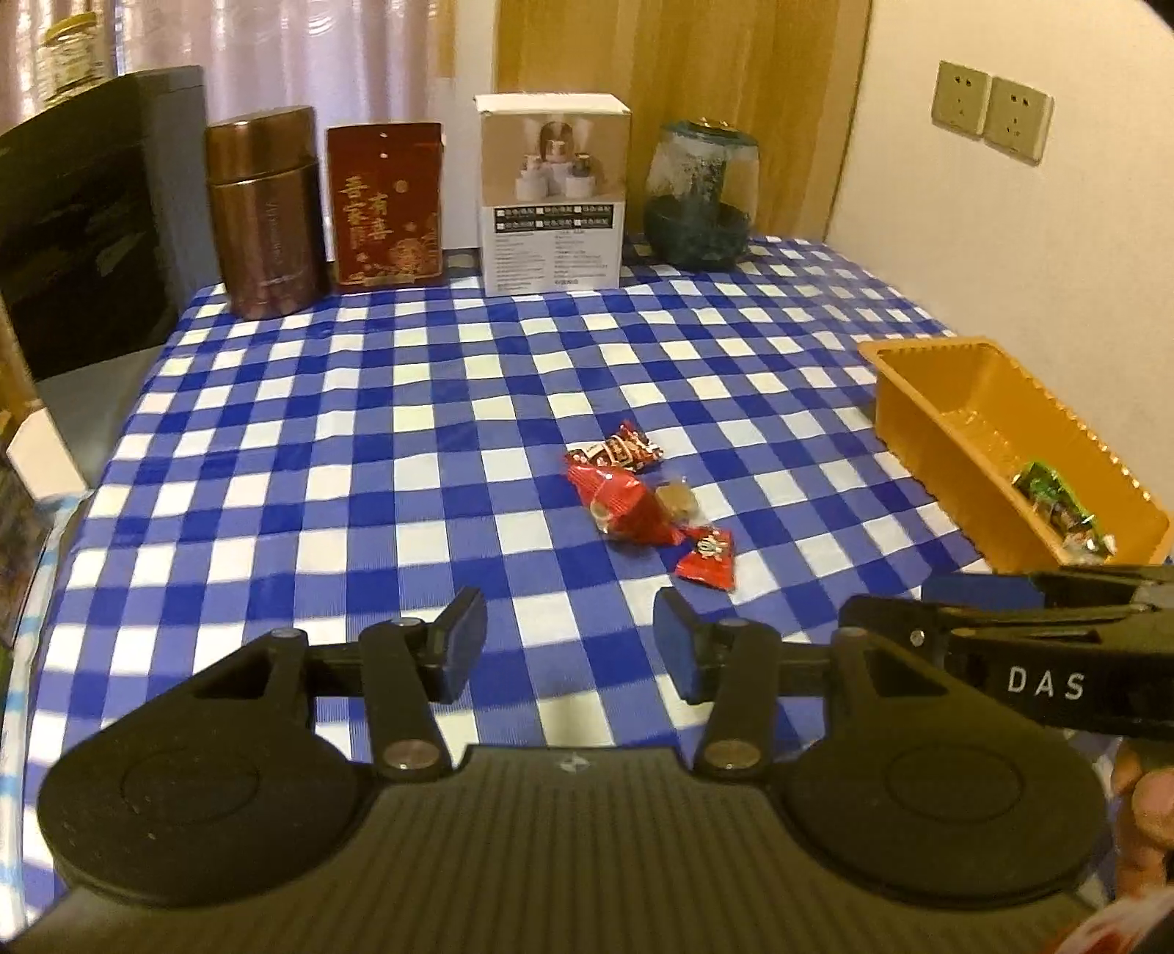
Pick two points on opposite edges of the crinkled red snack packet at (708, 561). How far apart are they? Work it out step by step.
Physical size ≈ 3.0 cm
Opposite edges: (703, 583), (717, 528)
Apparent size = sqrt((717 - 703)^2 + (583 - 528)^2) = 57 px
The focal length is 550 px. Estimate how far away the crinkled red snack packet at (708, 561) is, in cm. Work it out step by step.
Distance = focal length * physical size / apparent size = 550 * 3.0 / 57 = 28.9 cm
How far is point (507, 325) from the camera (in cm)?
46.2
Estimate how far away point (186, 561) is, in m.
0.25
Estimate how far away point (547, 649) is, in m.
0.24
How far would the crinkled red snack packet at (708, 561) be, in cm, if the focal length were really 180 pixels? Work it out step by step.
Distance = focal length * physical size / apparent size = 180 * 3.0 / 57 = 9.5 cm
